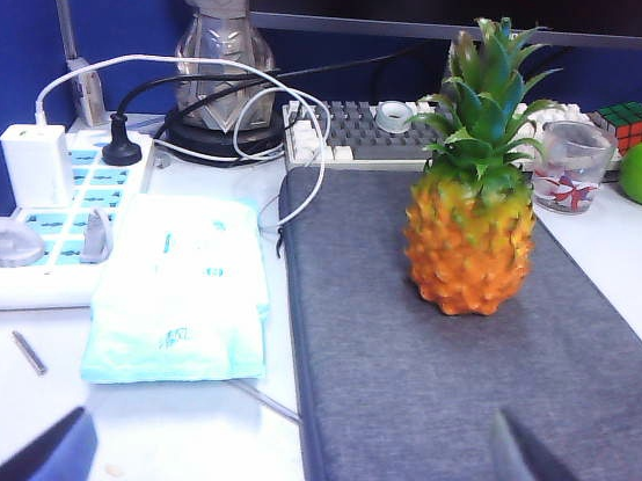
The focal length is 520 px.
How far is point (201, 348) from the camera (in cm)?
34.2
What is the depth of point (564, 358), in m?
0.394
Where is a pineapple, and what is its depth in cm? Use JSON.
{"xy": [472, 219], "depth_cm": 37.6}
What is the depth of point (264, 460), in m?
0.324
